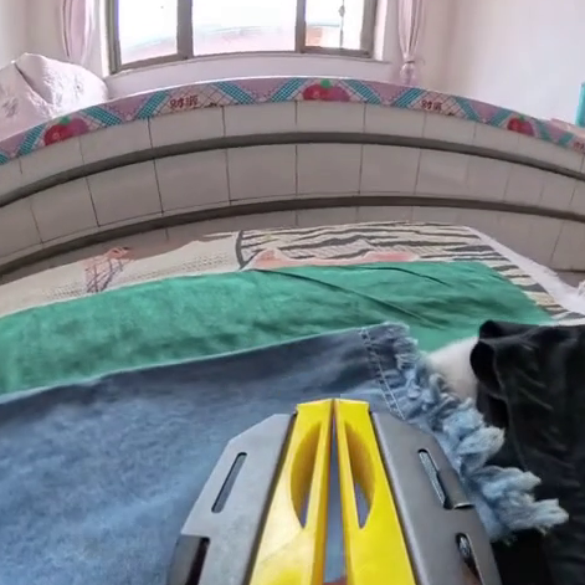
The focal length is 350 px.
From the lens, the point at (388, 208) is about 158.5 centimeters away.
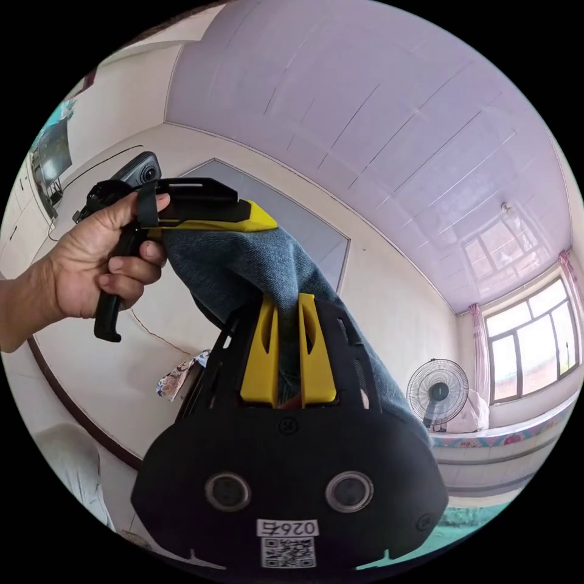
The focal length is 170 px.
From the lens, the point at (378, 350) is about 166.5 centimeters away.
